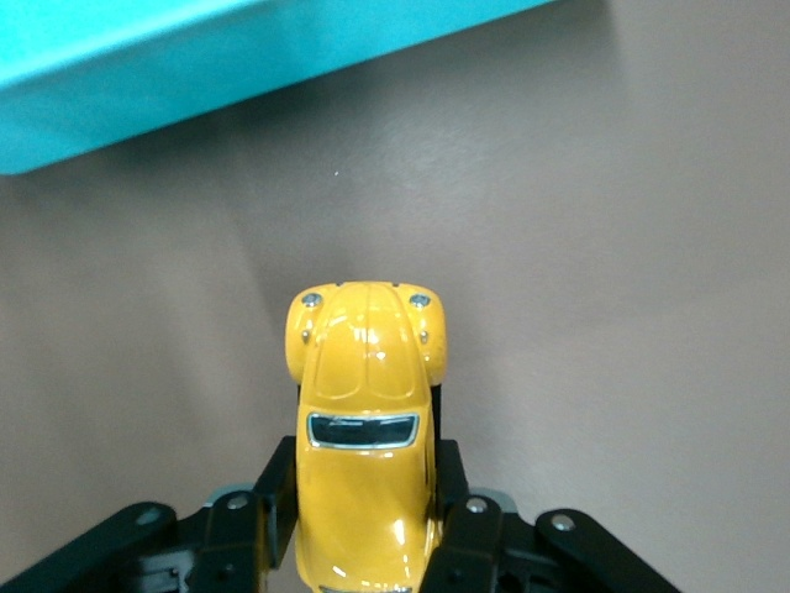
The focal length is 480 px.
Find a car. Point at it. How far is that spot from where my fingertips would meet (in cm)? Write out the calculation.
Where the fingertips would meet: at (368, 482), depth: about 16.4 cm
Car: at (365, 342), depth: about 13.1 cm
Ahead = object depth - fingertip depth = 13.1 - 16.4 = -3.3 cm
Right of the fingertips: about 0.1 cm
Down from the fingertips: about -5.1 cm
Straight-line distance = sqrt(ahead^2 + right^2 + down^2) = sqrt((-3.3)^2 + 0.1^2 + (-5.1)^2) = 6.1 cm
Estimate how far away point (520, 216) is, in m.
0.237
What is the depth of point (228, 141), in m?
0.231
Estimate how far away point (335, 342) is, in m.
0.132
